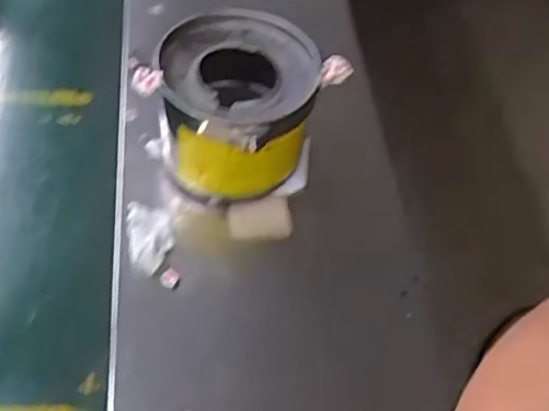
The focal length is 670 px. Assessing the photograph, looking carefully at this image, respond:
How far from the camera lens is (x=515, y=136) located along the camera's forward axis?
1.98 meters

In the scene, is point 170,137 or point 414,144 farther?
point 414,144

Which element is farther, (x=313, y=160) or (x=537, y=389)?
(x=313, y=160)

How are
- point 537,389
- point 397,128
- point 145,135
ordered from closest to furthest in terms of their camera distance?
point 537,389, point 145,135, point 397,128

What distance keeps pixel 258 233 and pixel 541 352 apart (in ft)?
1.04

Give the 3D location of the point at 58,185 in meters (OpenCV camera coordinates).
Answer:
(-0.218, -0.020, 0.659)

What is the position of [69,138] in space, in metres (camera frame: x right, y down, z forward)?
(-0.213, -0.070, 0.679)

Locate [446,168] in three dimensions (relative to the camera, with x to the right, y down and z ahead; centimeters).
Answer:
(50.8, -11.2, 201.4)

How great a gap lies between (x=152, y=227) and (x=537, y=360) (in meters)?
0.36

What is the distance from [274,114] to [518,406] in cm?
30.0

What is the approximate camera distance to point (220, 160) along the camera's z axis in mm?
588

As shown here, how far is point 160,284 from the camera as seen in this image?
22.07 inches

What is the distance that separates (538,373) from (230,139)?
11.86 inches

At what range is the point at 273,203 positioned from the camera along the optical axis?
61.8 centimetres

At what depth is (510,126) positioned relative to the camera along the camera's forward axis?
1.96 meters

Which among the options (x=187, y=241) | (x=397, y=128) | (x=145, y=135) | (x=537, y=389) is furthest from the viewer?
(x=397, y=128)

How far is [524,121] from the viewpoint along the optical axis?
1.90m

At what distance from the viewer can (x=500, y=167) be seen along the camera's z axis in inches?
80.55

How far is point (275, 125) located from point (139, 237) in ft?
0.51

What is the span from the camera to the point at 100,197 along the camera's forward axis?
666 millimetres

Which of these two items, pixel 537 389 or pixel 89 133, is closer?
pixel 537 389

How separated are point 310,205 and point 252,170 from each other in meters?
0.08

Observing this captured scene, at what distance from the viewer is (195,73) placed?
0.56 m
